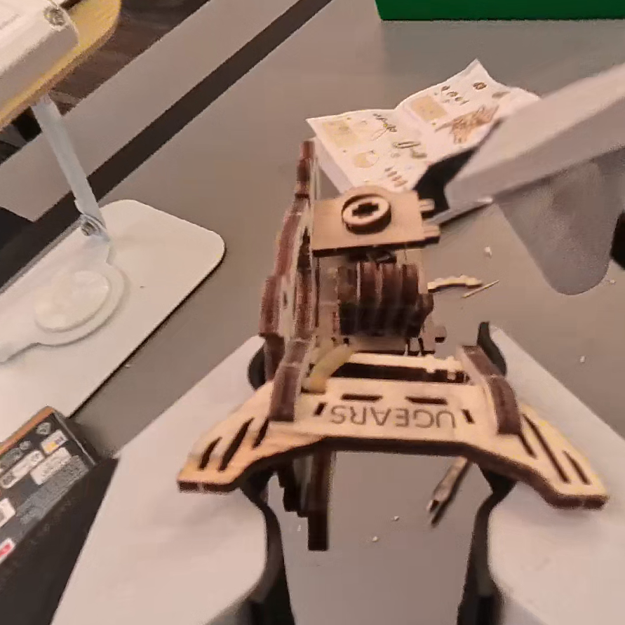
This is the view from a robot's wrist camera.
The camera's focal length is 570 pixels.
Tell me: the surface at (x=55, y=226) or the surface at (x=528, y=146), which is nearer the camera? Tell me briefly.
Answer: The surface at (x=528, y=146).
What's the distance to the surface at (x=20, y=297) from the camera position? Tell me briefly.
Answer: Maybe 52.3 centimeters.
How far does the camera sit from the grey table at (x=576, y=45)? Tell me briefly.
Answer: About 52.8 centimeters from the camera.
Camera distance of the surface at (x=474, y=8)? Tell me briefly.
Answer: Maybe 59.7 centimeters.
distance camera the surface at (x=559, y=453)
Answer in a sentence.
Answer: That's 7.9 centimeters.
